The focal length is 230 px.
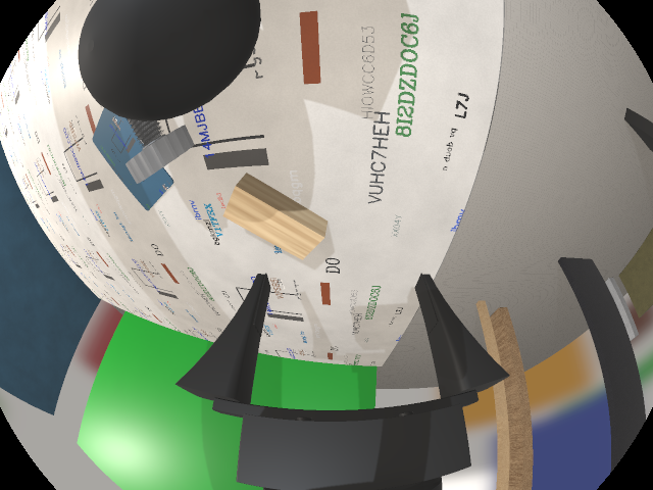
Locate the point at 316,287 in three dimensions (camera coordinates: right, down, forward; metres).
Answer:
(-0.008, 0.035, 0.187)

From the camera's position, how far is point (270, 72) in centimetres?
7.9

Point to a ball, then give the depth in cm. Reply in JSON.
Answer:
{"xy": [174, 63], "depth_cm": 3.4}

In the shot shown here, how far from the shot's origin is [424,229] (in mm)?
131

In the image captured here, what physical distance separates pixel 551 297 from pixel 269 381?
221.4 centimetres

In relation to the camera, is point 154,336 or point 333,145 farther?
point 154,336

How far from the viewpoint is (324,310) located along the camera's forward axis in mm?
214

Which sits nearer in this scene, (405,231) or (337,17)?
(337,17)

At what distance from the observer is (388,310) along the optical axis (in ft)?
0.662

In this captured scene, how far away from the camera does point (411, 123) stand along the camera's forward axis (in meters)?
0.089

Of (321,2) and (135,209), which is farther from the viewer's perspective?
(135,209)

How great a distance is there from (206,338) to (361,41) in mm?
460

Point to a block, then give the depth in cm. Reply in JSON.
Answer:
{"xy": [274, 216], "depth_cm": 11.9}

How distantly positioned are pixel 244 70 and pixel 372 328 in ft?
0.804

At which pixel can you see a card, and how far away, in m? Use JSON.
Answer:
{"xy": [120, 150], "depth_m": 0.107}

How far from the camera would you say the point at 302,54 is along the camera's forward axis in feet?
0.238

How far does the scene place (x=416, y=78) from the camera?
0.074 m

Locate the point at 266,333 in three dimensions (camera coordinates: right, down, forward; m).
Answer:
(-0.079, 0.117, 0.279)

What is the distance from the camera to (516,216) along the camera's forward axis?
81.7 centimetres

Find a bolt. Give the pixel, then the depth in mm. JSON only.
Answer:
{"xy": [157, 150], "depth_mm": 76}
